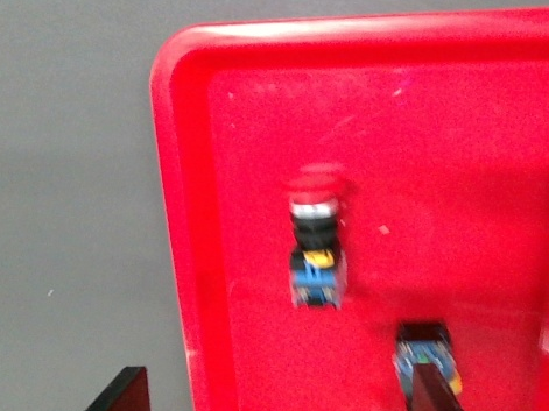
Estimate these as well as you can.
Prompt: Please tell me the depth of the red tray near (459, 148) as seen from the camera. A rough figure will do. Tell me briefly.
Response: It's 257 millimetres away.

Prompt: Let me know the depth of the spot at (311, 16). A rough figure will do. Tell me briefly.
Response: 261 millimetres, roughly.

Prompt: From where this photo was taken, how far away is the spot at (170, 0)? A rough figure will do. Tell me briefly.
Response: It's about 281 millimetres away.

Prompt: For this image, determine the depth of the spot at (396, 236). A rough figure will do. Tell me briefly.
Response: 283 millimetres or so.

